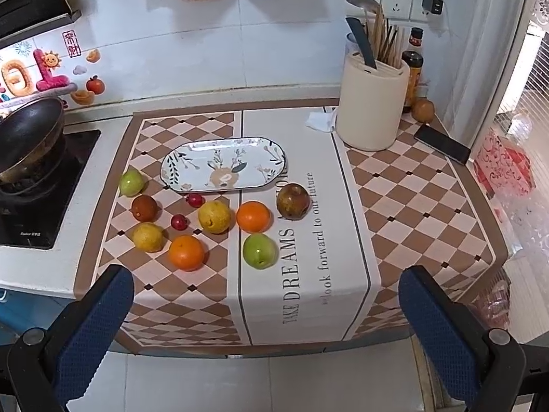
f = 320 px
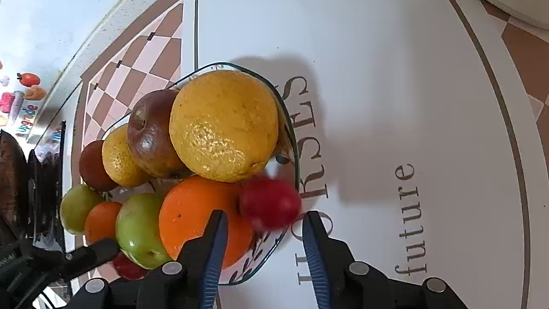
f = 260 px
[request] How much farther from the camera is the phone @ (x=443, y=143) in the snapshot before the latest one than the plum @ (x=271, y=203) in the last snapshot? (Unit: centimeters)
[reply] 61.3
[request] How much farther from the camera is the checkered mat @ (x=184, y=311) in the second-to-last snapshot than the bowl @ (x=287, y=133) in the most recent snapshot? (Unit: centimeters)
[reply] 40.1
